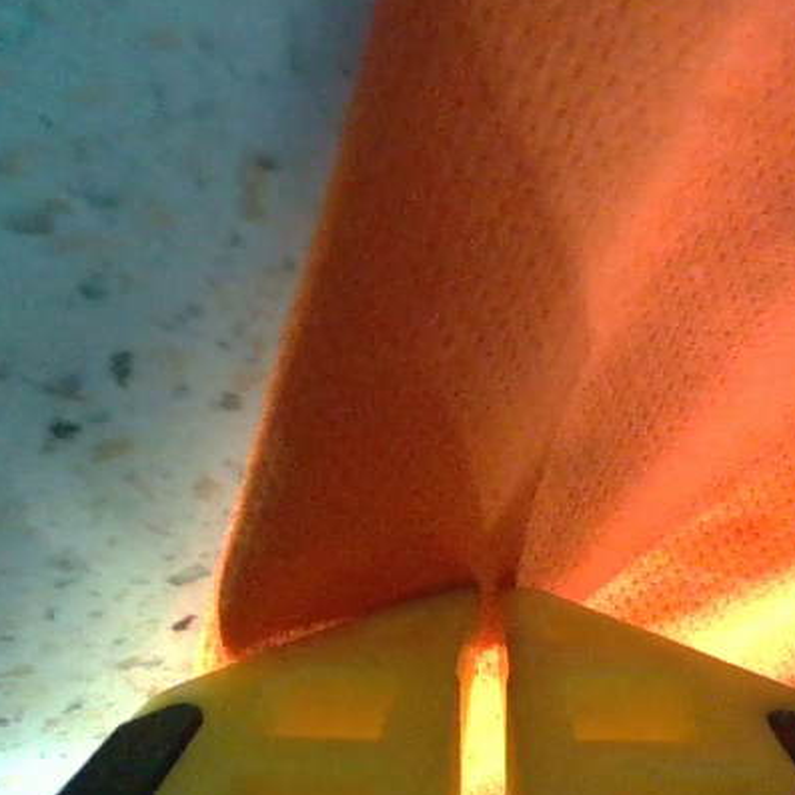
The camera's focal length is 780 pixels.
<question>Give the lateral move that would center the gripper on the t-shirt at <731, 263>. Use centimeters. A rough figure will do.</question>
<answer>Around 2 centimeters right.</answer>
